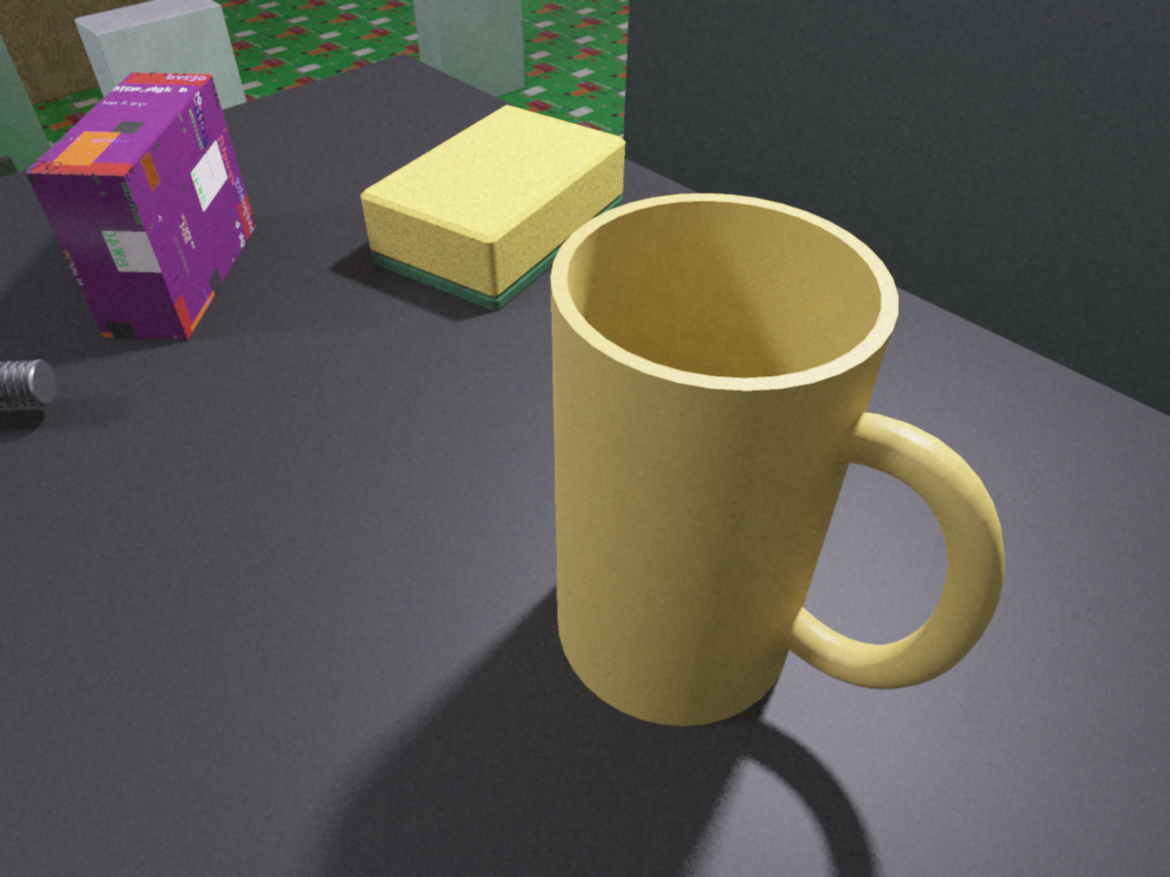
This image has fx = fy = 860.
Compute the depth of point x=802, y=522 in camera coordinates. Tell me briefly.
Roughly 17.4 cm.
Tell me how much more distant point x=234, y=29 is than the mug at x=732, y=461. Tell me briefly.
Something like 281.4 cm.
Which is nearest the camera out of point x=322, y=32 and the box at x=147, y=204? Tell me briefly.
The nearer one is the box at x=147, y=204.
How far is point x=1130, y=216 beyond the sponge at x=493, y=204 as seen from the camera? Tell me briefly.
Approximately 14.5 cm.
What's the depth of point x=701, y=653 in this frame? Tell me briefly.
About 19.7 cm from the camera.
